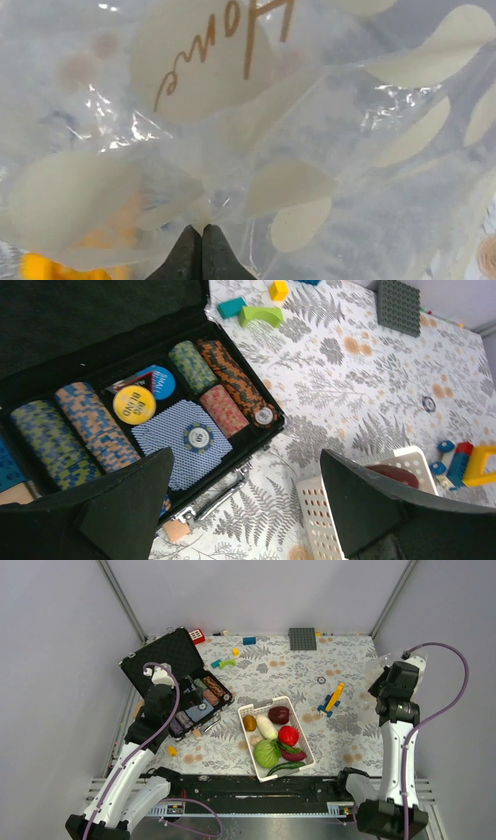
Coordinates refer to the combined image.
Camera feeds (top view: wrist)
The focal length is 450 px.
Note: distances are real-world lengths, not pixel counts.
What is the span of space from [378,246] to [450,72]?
0.495 feet

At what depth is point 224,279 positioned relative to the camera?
92 millimetres

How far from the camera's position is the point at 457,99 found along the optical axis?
37.7 cm

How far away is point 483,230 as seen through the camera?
0.37 metres

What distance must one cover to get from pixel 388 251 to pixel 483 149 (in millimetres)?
112

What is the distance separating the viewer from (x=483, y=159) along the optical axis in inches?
14.68

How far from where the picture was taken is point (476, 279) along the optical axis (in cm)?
36.1

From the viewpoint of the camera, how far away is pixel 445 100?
376mm

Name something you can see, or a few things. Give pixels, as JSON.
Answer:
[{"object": "zip-top bag", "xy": [176, 80]}]

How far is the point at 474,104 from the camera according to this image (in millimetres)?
377

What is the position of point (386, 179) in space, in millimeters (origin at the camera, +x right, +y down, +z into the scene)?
(108, 32, 363)

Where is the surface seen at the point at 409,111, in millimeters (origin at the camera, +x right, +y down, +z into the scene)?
(126, -22, 371)

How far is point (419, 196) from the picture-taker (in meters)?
0.36
